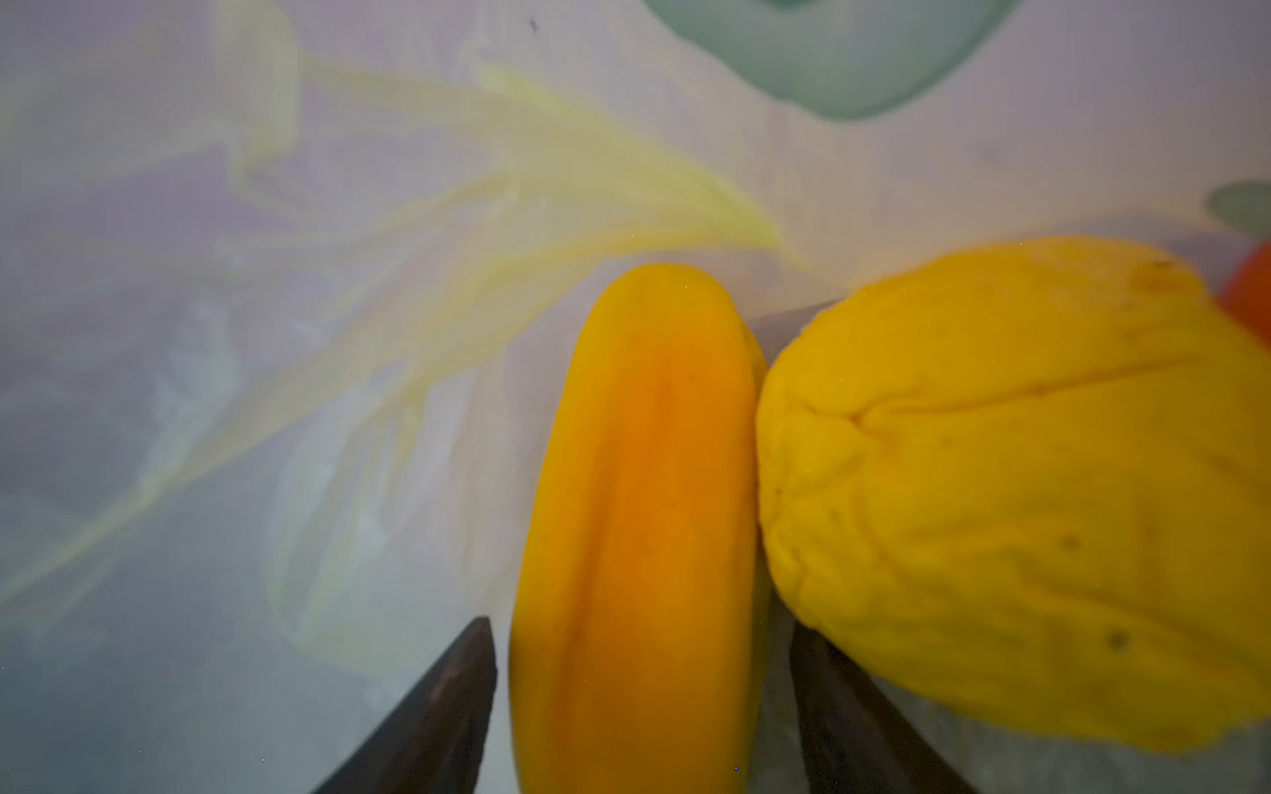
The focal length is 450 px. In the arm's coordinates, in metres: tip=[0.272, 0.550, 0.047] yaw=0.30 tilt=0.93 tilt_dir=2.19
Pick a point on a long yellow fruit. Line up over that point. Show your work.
Long yellow fruit: pixel (639, 448)
Spot straight below the gripper: (633, 641)
Offset right in the picture ≈ 0.006 m
Offset up in the picture ≈ 0.036 m
Picture right, in the arm's axes = (cos(yaw), sin(yaw)) = (cos(0.30), sin(0.30)) = (0.955, 0.296)
Picture up, in the arm's axes = (-sin(yaw), cos(yaw)) = (-0.296, 0.955)
Move = offset right × picture right + offset up × picture up = 0.006 × (0.955, 0.296) + 0.036 × (-0.296, 0.955) = (-0.005, 0.036) m
Target = tip + move = (0.272, 0.550) + (-0.005, 0.036) = (0.267, 0.586) m
Length of the move = √((-0.005)² + 0.036²) = 0.036 m
Lined up to begin with (within 0.02 m)? 0.036 ≥ 0.02, so no
